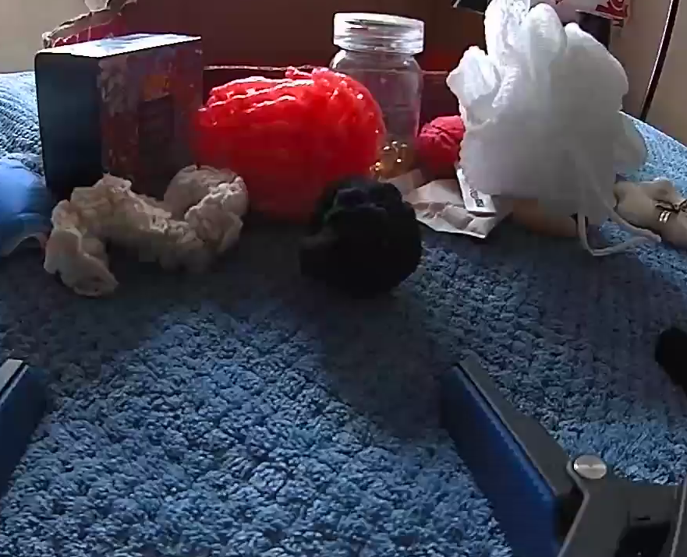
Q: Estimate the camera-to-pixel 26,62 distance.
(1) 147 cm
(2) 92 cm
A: (1)
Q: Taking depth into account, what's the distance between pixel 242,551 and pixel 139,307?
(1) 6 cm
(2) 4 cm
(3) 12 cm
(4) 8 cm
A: (4)
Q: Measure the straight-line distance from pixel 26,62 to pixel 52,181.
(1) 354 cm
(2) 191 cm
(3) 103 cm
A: (2)
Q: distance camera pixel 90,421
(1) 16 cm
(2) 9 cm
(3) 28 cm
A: (2)
